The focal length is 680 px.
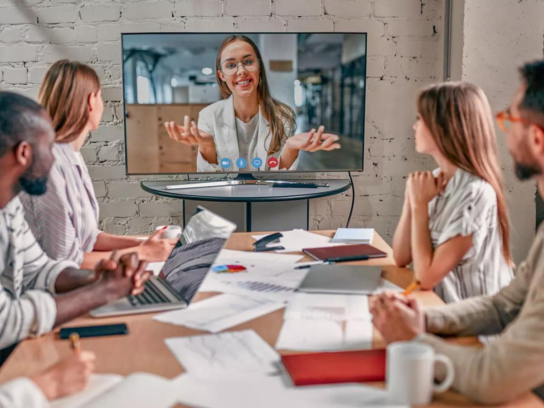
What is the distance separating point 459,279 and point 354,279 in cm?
28

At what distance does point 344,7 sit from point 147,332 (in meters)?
2.59

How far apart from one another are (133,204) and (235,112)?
2.55ft

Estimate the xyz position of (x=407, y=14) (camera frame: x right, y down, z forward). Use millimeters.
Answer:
(709, -996, 3577)

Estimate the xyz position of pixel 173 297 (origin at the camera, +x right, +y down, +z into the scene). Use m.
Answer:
(-0.23, 0.22, 1.57)

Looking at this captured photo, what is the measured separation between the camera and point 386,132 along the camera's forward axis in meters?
3.69

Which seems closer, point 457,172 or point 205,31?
point 457,172

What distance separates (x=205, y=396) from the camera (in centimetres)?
108

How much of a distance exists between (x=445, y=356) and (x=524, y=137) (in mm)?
407

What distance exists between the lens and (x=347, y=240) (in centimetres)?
220

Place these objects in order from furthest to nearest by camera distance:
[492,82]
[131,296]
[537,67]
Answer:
[492,82] → [131,296] → [537,67]

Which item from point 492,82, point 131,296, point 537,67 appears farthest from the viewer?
point 492,82

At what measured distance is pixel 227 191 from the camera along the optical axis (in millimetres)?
3237

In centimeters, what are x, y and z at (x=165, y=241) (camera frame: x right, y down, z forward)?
(-32, 11, 203)

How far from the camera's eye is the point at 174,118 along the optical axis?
11.1 feet

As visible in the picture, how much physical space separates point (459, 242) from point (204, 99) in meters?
1.93

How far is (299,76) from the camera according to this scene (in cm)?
340

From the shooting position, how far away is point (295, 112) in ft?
11.3

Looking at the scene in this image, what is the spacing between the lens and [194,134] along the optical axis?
3429mm

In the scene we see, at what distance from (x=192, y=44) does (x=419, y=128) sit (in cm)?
173

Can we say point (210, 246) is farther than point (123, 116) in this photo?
No

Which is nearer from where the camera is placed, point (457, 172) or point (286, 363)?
point (286, 363)

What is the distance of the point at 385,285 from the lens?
5.62ft
